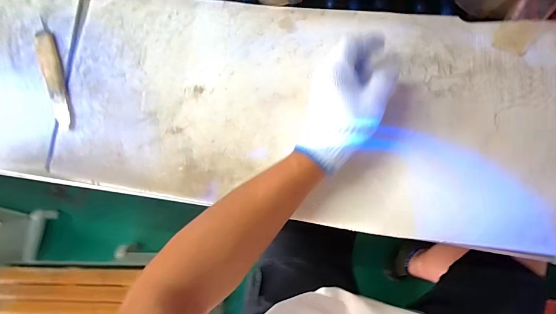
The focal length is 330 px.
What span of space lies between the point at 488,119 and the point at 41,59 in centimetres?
66.8

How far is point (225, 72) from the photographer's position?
1.630 feet

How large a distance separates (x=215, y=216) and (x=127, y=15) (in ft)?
1.24

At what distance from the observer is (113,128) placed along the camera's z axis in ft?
1.75

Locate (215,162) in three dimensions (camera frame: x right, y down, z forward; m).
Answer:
(-0.086, 0.008, 0.484)

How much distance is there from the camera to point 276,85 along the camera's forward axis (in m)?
0.48

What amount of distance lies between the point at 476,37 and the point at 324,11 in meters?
0.21

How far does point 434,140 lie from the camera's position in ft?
1.39

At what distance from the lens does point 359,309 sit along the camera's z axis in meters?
0.42

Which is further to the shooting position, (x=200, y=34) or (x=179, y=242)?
(x=200, y=34)

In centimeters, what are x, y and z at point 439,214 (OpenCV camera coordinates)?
(20.9, 7.4, 41.3)

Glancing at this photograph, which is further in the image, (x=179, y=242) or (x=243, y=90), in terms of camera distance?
(x=243, y=90)

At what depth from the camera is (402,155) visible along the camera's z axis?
431 mm

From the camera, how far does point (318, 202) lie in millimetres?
439

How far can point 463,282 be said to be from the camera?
1.989 ft

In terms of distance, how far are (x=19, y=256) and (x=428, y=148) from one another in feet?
4.80

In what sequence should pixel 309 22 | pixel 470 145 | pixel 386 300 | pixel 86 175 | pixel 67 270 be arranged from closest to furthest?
1. pixel 470 145
2. pixel 309 22
3. pixel 86 175
4. pixel 67 270
5. pixel 386 300

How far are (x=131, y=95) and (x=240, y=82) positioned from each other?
172mm

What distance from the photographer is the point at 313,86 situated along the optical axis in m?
0.40

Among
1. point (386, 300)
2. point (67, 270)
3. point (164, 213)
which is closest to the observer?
point (67, 270)

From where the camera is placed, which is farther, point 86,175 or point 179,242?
point 86,175

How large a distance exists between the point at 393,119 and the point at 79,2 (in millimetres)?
531

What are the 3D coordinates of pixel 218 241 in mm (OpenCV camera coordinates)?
(-60, 87, 355)
